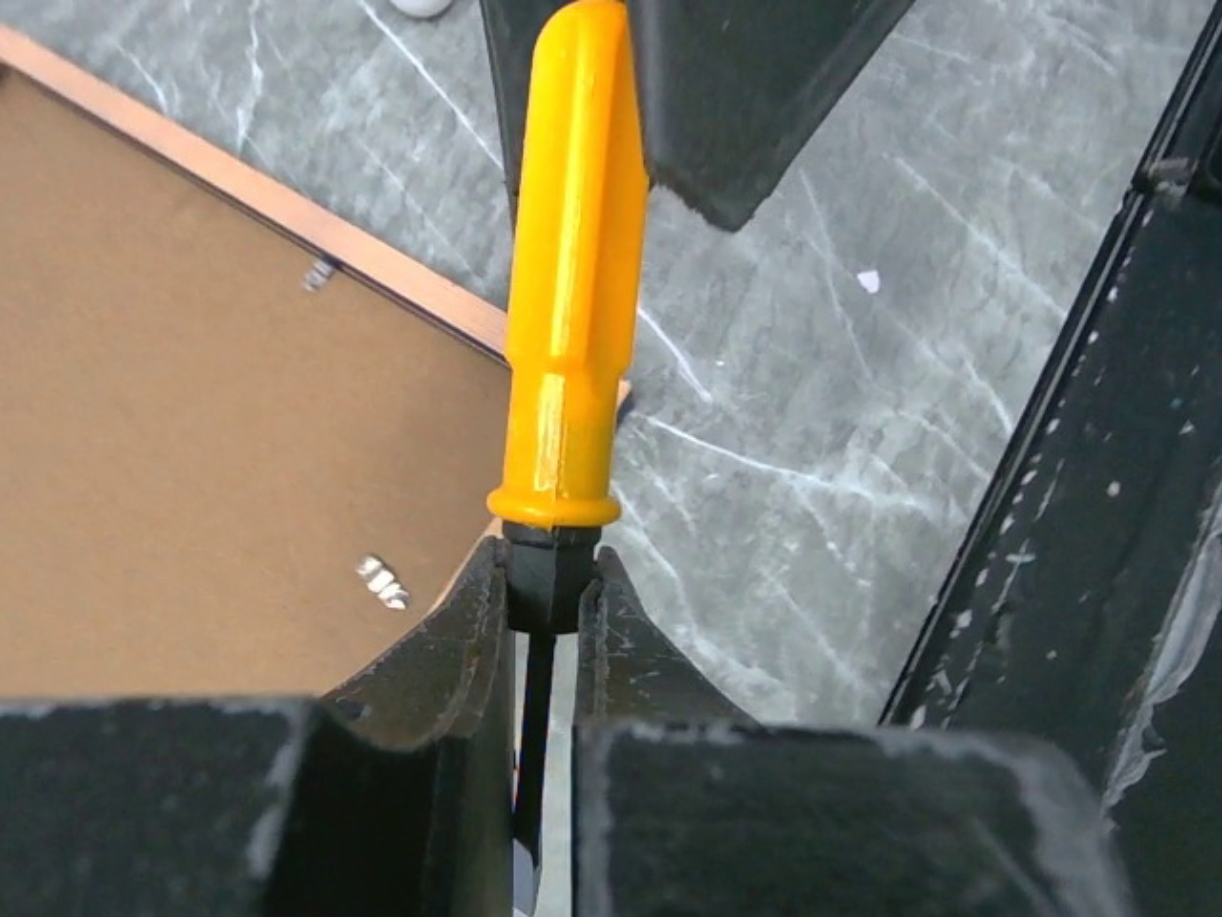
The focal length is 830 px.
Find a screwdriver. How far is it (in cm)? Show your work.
Position in the image: (581, 191)
Edge pixels: (506, 428), (611, 439)
Apparent size = √((611 − 506)² + (439 − 428)²) = 106 px
True size ≈ 1.5 cm
Depth = focal length × true size ÷ apparent size = 830 × 1.5 ÷ 106 = 11.7 cm
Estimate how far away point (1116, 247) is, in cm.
32.0
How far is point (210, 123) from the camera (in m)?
0.36
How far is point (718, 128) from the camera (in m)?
0.08
